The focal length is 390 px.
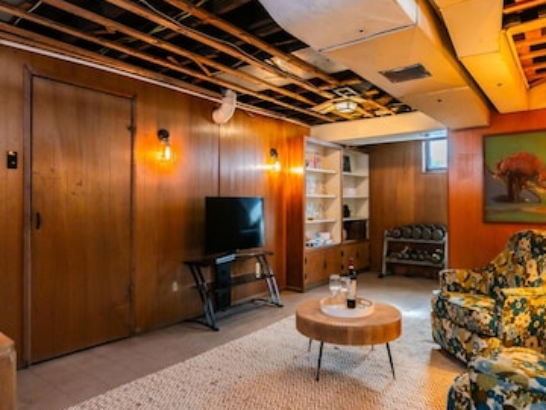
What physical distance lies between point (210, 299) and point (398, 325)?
7.29ft

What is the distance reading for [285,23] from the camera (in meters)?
2.25

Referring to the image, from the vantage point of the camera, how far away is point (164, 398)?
2526 millimetres

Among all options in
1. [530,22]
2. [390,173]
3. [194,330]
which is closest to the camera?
[530,22]

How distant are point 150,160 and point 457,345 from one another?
3.28 m

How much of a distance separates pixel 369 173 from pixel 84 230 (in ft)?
17.8

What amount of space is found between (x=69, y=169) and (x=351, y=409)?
2911 mm

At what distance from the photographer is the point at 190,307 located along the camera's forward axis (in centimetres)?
431

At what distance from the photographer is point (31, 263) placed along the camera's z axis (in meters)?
3.10

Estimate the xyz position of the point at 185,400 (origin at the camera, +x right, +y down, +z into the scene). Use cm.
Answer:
(-57, 129, 250)

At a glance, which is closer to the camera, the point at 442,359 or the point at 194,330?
the point at 442,359

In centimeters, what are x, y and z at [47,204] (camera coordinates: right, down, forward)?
(-186, 0, 322)

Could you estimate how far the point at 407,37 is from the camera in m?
2.31

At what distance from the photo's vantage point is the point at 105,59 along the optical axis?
3.41 meters

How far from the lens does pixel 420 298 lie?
5261 millimetres

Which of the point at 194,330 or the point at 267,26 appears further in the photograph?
the point at 194,330

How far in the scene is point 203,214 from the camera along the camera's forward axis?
4477mm

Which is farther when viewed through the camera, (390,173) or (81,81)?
(390,173)

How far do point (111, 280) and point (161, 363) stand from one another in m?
0.98

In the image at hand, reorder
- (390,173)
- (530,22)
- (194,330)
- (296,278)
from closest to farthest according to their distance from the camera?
(530,22) < (194,330) < (296,278) < (390,173)

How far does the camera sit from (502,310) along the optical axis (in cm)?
272

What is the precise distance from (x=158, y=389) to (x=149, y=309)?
135 cm

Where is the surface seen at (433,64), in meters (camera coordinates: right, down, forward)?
(1.13, -0.99, 2.74)
